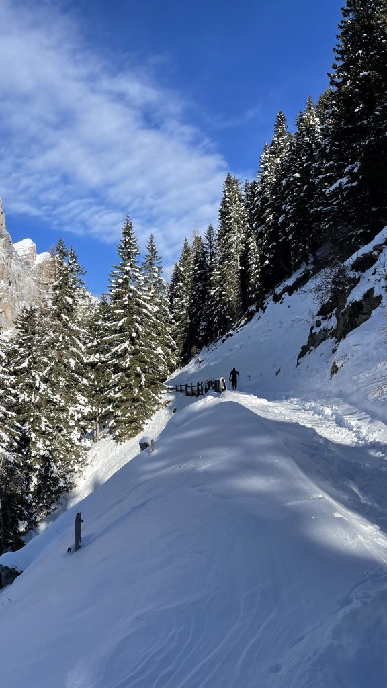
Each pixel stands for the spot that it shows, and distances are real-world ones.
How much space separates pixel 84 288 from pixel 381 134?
2366 cm

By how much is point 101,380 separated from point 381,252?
22.4 meters

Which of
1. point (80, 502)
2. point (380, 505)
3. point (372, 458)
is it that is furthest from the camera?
point (80, 502)

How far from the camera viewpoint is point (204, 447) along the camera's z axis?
8.40m

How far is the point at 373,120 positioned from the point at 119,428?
23588 millimetres

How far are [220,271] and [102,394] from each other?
23.9 metres

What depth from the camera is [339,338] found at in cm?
1800

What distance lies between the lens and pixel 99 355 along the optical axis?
29.8 m

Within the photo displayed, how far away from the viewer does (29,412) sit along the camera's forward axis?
2241 cm

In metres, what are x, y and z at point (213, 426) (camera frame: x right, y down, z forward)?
(0.57, 2.28, 9.77)

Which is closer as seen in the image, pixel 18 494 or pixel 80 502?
pixel 80 502

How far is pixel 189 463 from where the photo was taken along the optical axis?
7.80 metres

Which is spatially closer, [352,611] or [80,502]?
[352,611]

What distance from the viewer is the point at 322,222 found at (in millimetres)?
29922

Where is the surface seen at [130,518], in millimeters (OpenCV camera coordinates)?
(-1159, 3182, 6441)

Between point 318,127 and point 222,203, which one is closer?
point 318,127

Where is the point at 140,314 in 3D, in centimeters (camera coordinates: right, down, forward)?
(-382, -212, 2559)

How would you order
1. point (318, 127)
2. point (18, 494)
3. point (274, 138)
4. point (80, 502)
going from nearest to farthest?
point (80, 502), point (18, 494), point (318, 127), point (274, 138)

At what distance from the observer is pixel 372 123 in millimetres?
19594

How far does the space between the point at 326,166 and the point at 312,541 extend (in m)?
28.4

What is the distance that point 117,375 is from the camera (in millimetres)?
23734

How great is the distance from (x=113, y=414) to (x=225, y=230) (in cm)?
3209

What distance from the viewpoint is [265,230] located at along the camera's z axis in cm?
4072
